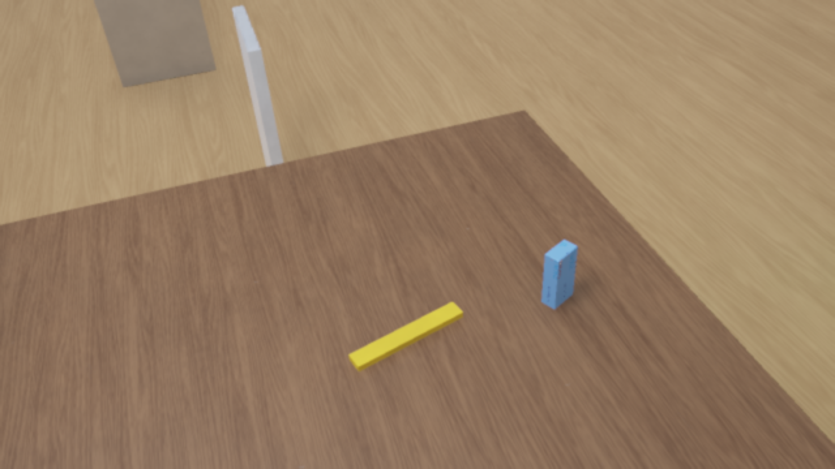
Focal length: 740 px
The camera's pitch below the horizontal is 39 deg.
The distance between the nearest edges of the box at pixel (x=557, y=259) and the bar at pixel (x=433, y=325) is 8.1 centimeters.
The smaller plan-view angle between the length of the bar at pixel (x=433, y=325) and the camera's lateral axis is 33 deg.
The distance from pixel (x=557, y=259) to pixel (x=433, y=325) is 13.4 centimeters.
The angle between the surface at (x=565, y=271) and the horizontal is 90 deg.
